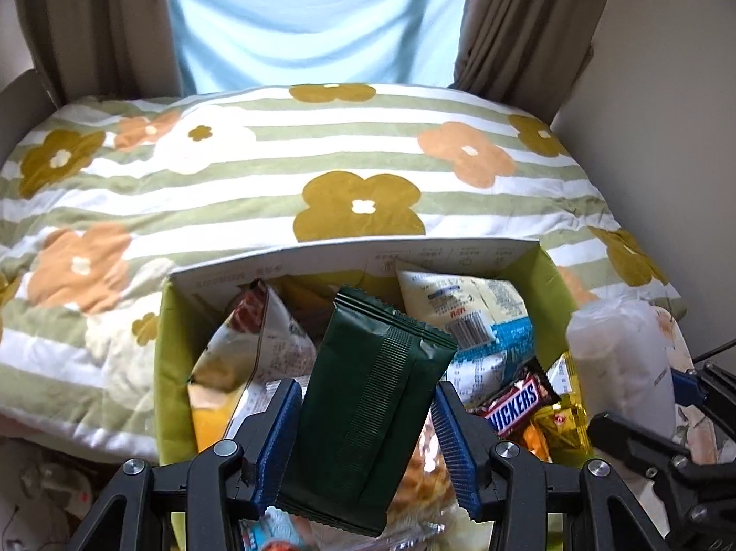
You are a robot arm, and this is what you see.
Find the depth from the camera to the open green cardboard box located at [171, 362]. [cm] Approx. 18.5 centimeters
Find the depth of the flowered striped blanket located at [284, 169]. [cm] Approx. 70.5 centimeters
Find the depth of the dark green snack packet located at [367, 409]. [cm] Approx. 11.2 centimeters
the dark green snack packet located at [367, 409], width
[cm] Approx. 4.4 centimeters
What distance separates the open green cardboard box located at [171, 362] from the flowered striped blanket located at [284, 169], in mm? Approx. 643 millimeters
